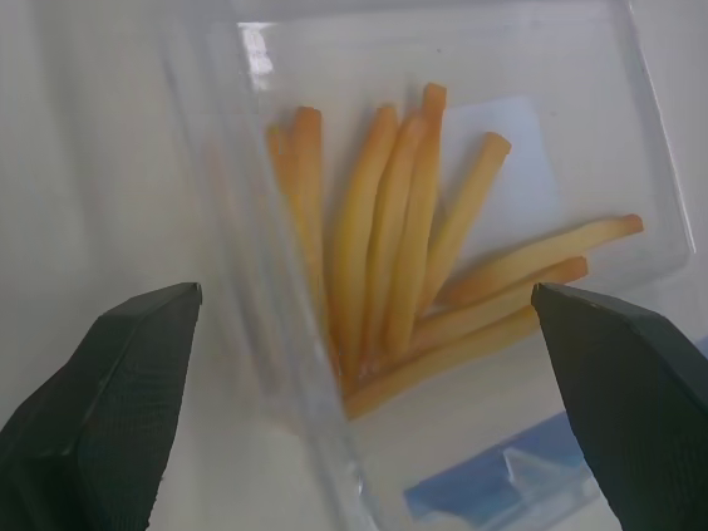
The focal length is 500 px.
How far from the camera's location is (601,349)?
3.13 inches

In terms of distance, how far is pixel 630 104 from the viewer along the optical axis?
18.7 centimetres

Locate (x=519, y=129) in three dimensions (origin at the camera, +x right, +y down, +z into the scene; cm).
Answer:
(5.5, -4.5, 16.5)

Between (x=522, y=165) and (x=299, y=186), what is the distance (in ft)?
0.260

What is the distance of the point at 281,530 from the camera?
4.81 inches

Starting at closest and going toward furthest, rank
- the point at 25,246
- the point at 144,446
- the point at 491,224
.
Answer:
the point at 144,446, the point at 25,246, the point at 491,224

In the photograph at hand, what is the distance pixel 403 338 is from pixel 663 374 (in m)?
0.073

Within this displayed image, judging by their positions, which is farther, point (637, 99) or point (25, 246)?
point (637, 99)

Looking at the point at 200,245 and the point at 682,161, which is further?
the point at 682,161

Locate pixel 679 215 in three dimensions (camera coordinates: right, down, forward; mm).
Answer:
(124, -19, 189)

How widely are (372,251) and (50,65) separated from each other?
92mm

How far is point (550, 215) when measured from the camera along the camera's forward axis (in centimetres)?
16.7

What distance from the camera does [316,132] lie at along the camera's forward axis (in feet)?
0.443

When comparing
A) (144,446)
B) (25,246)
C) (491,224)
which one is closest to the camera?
(144,446)

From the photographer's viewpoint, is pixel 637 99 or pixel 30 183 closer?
pixel 30 183

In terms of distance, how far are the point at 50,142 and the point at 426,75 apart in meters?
0.107

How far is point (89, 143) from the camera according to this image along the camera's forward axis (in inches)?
4.57

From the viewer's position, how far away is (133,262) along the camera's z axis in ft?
0.381

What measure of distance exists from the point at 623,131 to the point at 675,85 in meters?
0.032

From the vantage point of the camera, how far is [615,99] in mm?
185

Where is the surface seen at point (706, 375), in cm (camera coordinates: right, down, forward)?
(4.5, 1.4, 6.5)

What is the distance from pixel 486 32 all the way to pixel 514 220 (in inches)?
2.53

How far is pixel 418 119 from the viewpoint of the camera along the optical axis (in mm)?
147
